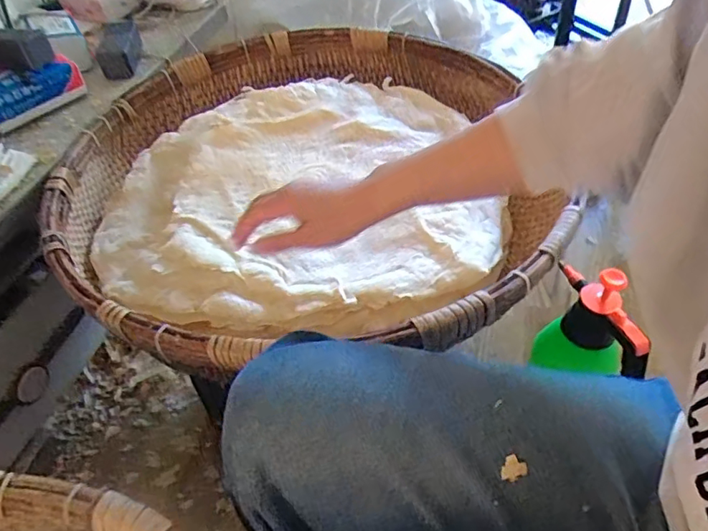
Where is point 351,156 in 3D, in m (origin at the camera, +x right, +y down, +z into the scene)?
(-0.003, -0.167, 0.825)

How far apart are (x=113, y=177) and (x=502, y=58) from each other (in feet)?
3.32

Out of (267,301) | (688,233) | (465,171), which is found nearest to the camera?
(688,233)

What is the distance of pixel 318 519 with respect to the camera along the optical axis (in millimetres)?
366

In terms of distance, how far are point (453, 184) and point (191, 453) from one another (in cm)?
65.8

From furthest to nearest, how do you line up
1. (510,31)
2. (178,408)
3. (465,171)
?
1. (510,31)
2. (178,408)
3. (465,171)

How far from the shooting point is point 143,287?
66.7 cm

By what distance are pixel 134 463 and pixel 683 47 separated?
90.7 centimetres

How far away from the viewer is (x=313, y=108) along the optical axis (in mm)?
886

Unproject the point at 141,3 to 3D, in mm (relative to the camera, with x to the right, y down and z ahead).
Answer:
(-410, -506, 1045)

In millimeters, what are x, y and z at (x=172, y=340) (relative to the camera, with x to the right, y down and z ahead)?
(-176, 73, 525)

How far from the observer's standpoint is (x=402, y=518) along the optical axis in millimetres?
368

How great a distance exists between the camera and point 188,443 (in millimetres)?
908

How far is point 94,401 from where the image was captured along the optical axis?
0.98 metres

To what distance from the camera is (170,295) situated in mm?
636

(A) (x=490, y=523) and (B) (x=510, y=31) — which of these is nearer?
(A) (x=490, y=523)

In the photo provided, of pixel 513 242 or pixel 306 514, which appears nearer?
pixel 306 514

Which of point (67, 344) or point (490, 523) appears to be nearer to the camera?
point (490, 523)

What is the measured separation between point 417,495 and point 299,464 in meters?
0.08

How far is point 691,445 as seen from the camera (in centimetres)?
25.7

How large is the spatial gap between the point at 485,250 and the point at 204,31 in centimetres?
81.8

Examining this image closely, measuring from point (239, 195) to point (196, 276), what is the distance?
169 millimetres

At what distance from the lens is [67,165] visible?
76.8 cm
